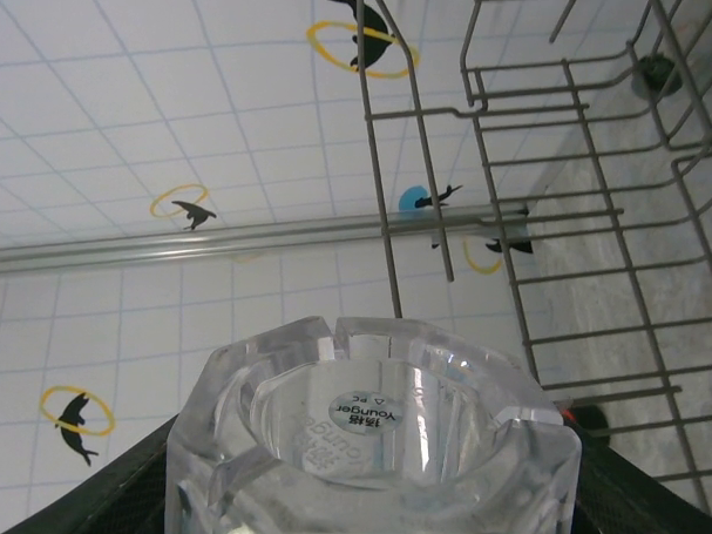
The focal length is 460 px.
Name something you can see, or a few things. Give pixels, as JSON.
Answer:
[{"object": "clear faceted glass", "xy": [377, 421]}]

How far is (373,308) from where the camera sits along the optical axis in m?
0.687

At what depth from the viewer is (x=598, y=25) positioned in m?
0.405

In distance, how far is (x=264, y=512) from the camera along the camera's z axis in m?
0.065

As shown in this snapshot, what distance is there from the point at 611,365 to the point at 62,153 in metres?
0.637

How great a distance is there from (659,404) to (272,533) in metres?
0.453

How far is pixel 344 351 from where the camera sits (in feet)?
0.344

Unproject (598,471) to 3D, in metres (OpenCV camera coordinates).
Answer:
(0.036, 0.031, 0.068)

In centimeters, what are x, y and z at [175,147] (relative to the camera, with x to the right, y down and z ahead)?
(-20.2, -13.4, 51.3)

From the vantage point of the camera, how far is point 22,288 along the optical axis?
0.694m

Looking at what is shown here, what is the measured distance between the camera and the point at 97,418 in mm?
632

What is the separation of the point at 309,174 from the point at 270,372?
51.2 cm

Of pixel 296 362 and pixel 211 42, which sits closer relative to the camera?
pixel 296 362

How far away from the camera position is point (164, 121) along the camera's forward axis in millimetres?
473

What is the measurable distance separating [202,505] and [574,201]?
548 millimetres

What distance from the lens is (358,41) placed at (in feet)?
1.287

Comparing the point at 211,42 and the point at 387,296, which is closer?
the point at 211,42
